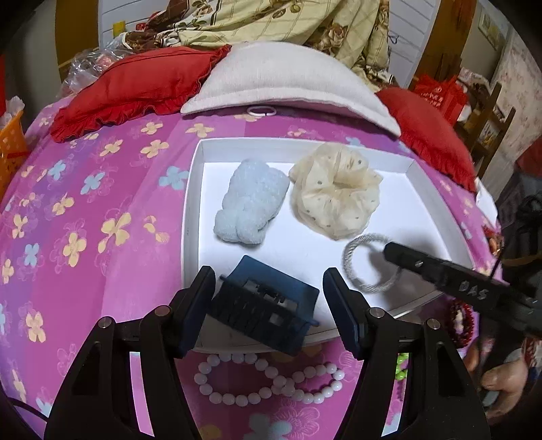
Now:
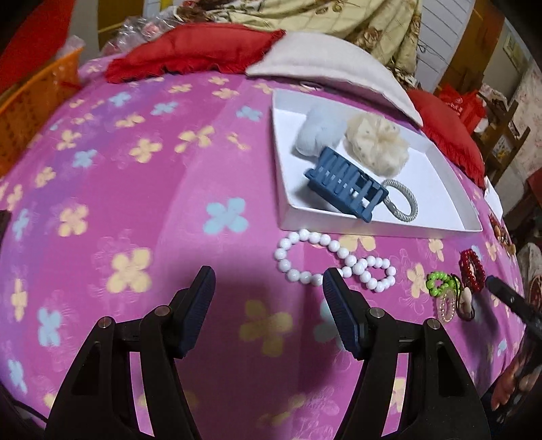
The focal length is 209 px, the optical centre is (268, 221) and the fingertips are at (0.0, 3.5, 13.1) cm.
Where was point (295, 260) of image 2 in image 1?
[217, 383]
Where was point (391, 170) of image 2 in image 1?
[352, 234]
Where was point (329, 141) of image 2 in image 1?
[253, 227]
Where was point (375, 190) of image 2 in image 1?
[301, 321]
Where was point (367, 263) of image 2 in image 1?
[304, 376]
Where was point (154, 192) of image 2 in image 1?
[84, 306]
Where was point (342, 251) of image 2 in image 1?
[270, 371]
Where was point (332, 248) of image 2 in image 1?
[259, 367]
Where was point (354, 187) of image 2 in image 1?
[272, 316]
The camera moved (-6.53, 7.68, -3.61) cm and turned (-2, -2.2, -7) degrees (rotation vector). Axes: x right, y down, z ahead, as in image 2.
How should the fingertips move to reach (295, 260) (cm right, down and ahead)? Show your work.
Same point in image 1: (217, 383)
Lens distortion: too large to triangulate
Estimated depth: about 15.6 cm
Right of the camera = (x - centre x) * depth / focal length = (295 - 268) * 15.6 / 209 = 2.0 cm
Down from the camera = (y - centre y) * depth / focal length = (260 - 221) * 15.6 / 209 = 2.9 cm
From the fingertips = (right, down, depth) - fingertips = (2.0, 2.9, 15.6) - (0.0, 3.5, 13.1) = (2.0, -0.6, 2.5) cm
Would closing now pinch that exact spot? no
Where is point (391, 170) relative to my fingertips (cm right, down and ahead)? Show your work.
Same point in image 1: (352, 234)
Lens distortion: too large to triangulate
Estimated depth: about 22.0 cm
Right of the camera: about 15.3 cm
Down from the camera: about -6.3 cm
From the fingertips = (right, down, depth) - fingertips = (15.3, -6.3, 22.0) - (0.0, 3.5, 13.1) = (15.3, -9.8, 8.9) cm
Would closing now pinch that exact spot? no
